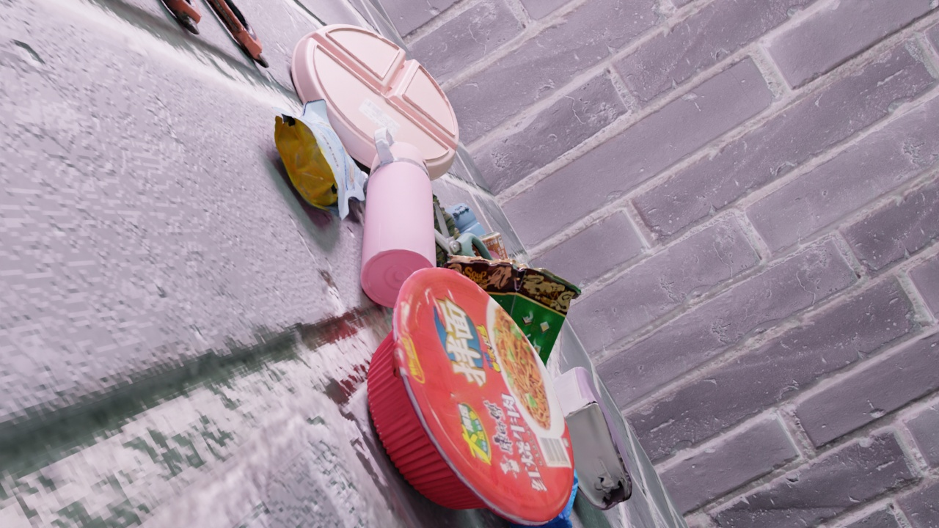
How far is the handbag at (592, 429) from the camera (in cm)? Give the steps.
Edges: (576, 367), (611, 508)
Real span across the view ≈ 20.7 cm
Apparent span = √((611 - 576)² + (508 - 367)²) = 145 px
Focal length ≈ 670 px
Depth = focal length · real span / apparent span = 670 · 20.7 / 145 = 95.6 cm
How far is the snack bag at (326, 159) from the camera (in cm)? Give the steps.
Edges: (276, 108), (343, 219)
Real span across the view ≈ 12.1 cm
Apparent span = √((343 - 276)² + (219 - 108)²) = 130 px
Depth = focal length · real span / apparent span = 670 · 12.1 / 130 = 62.4 cm
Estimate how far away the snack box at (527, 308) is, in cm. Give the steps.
Edges: (449, 257), (550, 355)
Real span across the view ≈ 14.5 cm
Apparent span = √((550 - 449)² + (355 - 257)²) = 141 px
Depth = focal length · real span / apparent span = 670 · 14.5 / 141 = 68.9 cm
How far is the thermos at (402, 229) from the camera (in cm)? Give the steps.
Edges: (389, 132), (380, 305)
Real span across the view ≈ 16.4 cm
Apparent span = √((389 - 380)² + (305 - 132)²) = 173 px
Depth = focal length · real span / apparent span = 670 · 16.4 / 173 = 63.5 cm
